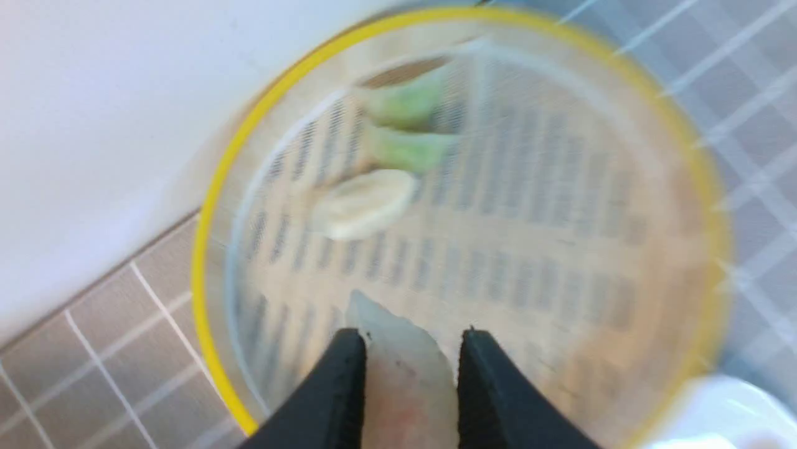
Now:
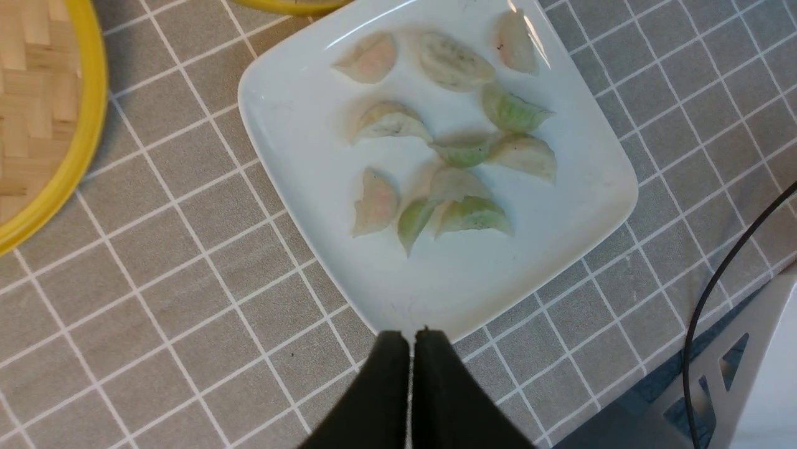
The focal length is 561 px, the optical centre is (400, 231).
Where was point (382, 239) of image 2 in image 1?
out of view
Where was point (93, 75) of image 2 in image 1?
out of view
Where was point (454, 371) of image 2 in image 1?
on the gripper
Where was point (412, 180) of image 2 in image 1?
out of view
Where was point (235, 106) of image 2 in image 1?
out of view
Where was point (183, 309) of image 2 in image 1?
out of view
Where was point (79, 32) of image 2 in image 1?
out of view
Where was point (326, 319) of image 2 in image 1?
out of view
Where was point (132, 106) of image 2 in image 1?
out of view
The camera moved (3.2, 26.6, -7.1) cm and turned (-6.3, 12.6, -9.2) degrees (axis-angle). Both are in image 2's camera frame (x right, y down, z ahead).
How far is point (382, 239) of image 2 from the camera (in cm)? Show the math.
Match in image 1: out of view, so can't triangulate
Depth by eye ≈ 38.3 cm
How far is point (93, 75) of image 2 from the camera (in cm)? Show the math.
Match in image 1: out of view, so can't triangulate
Depth by eye ≈ 33.9 cm
